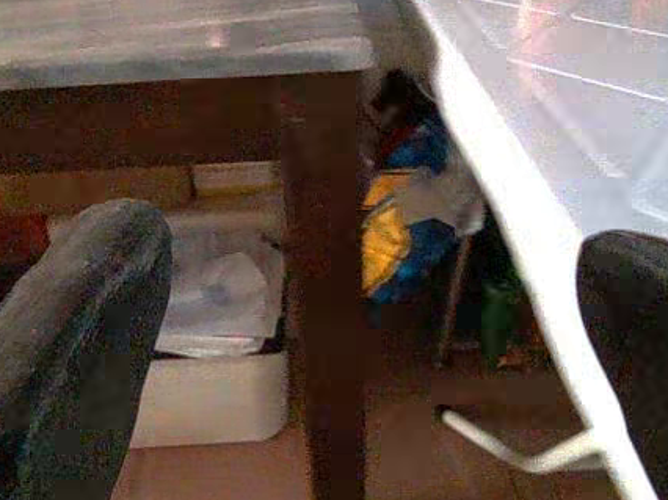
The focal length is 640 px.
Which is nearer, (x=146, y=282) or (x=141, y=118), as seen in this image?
(x=146, y=282)

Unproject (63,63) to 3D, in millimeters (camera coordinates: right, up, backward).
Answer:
(-167, 115, -383)

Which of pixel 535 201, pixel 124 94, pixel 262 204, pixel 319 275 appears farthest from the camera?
pixel 262 204

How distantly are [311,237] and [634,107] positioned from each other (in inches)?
10.33

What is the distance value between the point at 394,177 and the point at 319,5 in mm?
381

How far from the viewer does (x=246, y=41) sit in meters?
0.397

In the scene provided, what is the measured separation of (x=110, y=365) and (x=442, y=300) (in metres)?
0.961

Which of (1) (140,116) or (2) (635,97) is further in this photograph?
(1) (140,116)

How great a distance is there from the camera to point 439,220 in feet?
2.635

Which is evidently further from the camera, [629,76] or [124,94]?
[124,94]

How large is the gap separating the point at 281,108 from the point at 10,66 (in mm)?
171

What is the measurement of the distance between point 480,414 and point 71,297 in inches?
40.12

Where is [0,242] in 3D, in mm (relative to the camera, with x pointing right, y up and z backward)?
(-555, 14, -1055)

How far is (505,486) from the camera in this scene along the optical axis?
0.931 m

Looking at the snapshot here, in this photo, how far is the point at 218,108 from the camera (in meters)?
0.426

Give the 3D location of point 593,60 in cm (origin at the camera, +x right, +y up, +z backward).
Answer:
(14.8, 10.8, -35.2)

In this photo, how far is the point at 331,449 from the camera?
68.1cm

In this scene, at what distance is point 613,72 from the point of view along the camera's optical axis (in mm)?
334

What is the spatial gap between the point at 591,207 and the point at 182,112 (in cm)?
29.2

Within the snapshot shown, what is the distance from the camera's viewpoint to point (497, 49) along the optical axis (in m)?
0.376

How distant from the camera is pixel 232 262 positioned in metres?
0.912

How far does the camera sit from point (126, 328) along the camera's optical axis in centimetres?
8.1

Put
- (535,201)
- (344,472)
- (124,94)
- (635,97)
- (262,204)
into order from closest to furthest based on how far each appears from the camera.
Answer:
1. (535,201)
2. (635,97)
3. (124,94)
4. (344,472)
5. (262,204)
